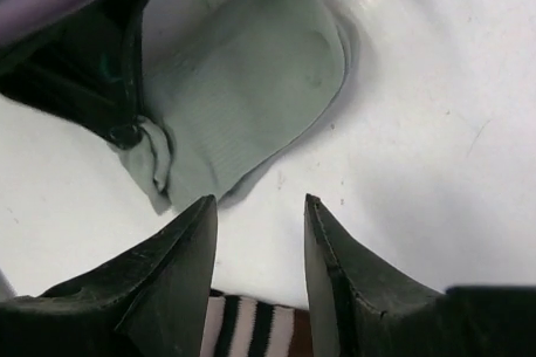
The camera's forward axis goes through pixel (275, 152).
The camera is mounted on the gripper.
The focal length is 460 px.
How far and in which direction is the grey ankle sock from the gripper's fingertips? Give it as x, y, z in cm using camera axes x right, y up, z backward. (-0.2, 6.3, -9.1)
